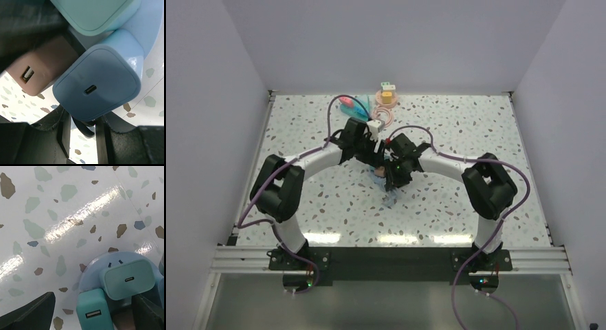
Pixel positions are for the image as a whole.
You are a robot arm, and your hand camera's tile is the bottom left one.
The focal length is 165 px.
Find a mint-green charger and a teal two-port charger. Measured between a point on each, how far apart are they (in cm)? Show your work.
Mint-green charger: at (128, 279), depth ≈ 13.4 cm
Teal two-port charger: at (95, 322), depth ≈ 12.9 cm
Difference in the image plane ≈ 4.3 cm
Depth difference = 13.4 − 12.9 = 0.5 cm
Total distance = √(difference in the image plane² + depth difference²) = √(4.3² + 0.5²) = 4.3 cm
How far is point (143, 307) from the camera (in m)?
0.108
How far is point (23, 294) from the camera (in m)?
0.186
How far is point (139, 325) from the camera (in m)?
0.119
